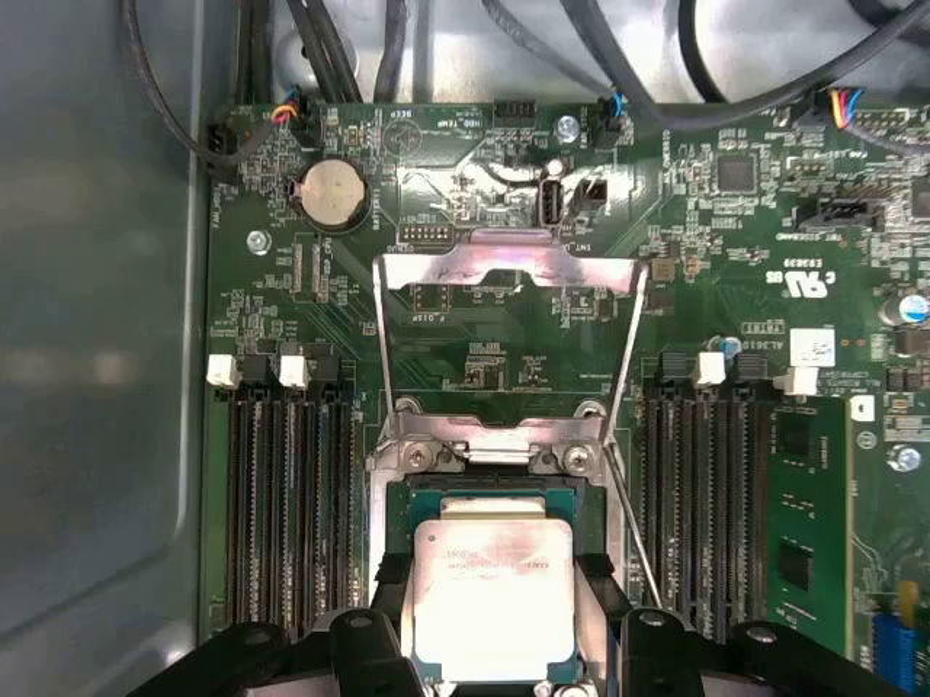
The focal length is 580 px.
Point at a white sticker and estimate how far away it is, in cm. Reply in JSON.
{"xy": [811, 344], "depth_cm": 17.2}
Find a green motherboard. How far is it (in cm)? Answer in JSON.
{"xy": [776, 228], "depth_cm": 17.3}
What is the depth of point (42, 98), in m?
0.114
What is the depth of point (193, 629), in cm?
17.5
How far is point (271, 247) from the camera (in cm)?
17.8
